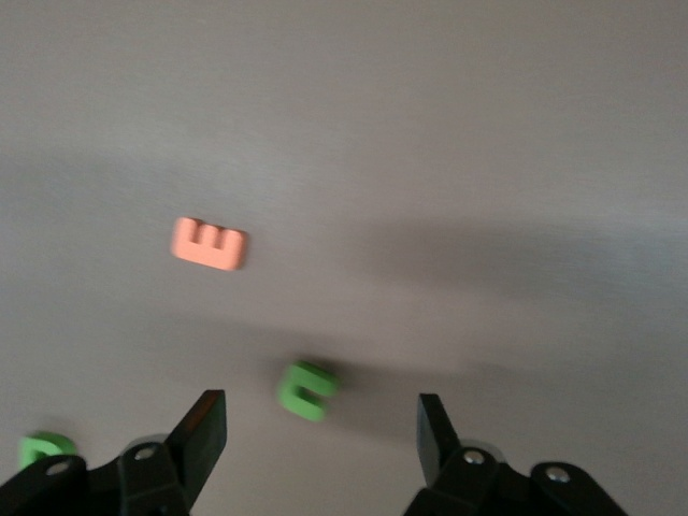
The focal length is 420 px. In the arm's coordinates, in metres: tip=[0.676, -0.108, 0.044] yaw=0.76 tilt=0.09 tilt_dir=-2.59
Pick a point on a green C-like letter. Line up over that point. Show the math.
Green C-like letter: pixel (305, 389)
Going straight down, the gripper lands at: (333, 384)
Gap right in the image ≈ -0.015 m
Gap up in the image ≈ -0.005 m
Image right, in the arm's axes = (cos(yaw), sin(yaw)) = (cos(0.76), sin(0.76)) = (0.725, 0.689)
Image up, in the arm's axes = (-sin(yaw), cos(yaw)) = (-0.689, 0.725)
Move = gap right * image right + gap up * image up = -0.015 * (0.725, 0.689) + (-0.005) * (-0.689, 0.725) = (-0.007, -0.014) m
New position = tip + move = (0.676, -0.108) + (-0.007, -0.014) = (0.669, -0.122) m
Length of the move = sqrt((-0.007)^2 + (-0.014)^2) = 0.016 m
Lined up already (within 0.02 m)? 0.016 < 0.02, so yes
